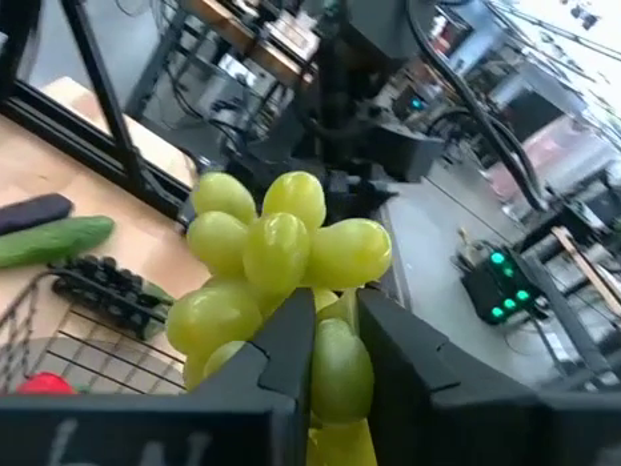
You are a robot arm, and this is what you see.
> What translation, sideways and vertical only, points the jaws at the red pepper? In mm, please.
left by 193 mm, then down by 163 mm
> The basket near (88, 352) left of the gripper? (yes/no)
yes
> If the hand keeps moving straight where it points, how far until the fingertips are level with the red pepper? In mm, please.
about 173 mm
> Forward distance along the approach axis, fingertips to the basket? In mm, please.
about 277 mm
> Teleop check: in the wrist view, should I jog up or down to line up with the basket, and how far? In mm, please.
down by 211 mm
